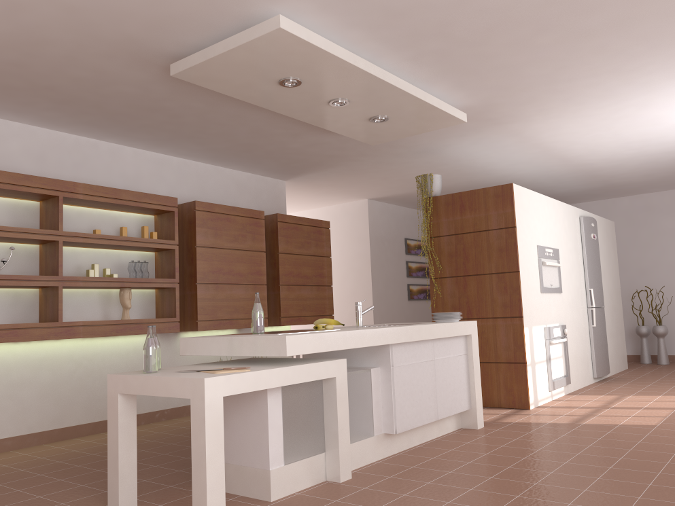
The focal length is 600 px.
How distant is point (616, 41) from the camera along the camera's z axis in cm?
373

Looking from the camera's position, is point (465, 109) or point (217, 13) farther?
point (465, 109)

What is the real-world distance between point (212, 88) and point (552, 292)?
3.89 meters

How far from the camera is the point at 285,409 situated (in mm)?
3063

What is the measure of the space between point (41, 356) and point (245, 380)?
2.72 m

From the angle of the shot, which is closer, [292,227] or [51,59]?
[51,59]

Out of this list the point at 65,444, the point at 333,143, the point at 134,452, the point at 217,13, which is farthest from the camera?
the point at 333,143

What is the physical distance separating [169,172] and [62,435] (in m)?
2.52

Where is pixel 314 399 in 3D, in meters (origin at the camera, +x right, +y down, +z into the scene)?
(-0.12, 0.79, 3.25)

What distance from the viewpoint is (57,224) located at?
4.53 meters

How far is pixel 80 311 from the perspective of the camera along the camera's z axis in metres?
4.90

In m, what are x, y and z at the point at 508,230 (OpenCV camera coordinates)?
(1.54, -0.20, 5.41)

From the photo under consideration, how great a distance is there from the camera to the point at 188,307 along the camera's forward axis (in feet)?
18.2

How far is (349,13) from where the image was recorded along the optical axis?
3.24m

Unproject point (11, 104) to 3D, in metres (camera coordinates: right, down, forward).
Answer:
(-2.34, -1.07, 4.33)

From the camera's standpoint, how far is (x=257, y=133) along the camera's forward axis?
527cm

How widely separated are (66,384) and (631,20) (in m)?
4.73

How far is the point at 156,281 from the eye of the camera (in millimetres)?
5145

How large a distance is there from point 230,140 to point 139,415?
2.56m

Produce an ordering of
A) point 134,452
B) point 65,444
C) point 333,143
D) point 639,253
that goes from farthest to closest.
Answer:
point 639,253
point 333,143
point 65,444
point 134,452

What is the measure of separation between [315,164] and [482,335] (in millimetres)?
2485

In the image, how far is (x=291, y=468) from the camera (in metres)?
3.06
